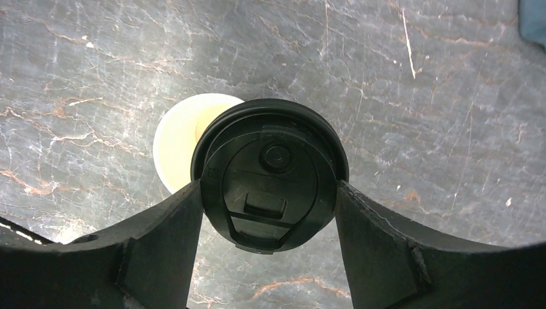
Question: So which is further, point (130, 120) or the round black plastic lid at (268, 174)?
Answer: That would be point (130, 120).

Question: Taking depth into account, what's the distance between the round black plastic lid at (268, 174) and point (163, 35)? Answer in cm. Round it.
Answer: Looks like 20 cm.

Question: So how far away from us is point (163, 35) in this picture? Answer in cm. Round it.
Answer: The depth is 26 cm.

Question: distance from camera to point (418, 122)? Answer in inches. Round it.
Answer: The depth is 12 in.

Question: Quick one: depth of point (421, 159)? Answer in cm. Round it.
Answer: The depth is 31 cm.

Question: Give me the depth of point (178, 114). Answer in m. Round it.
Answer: Its depth is about 0.19 m.

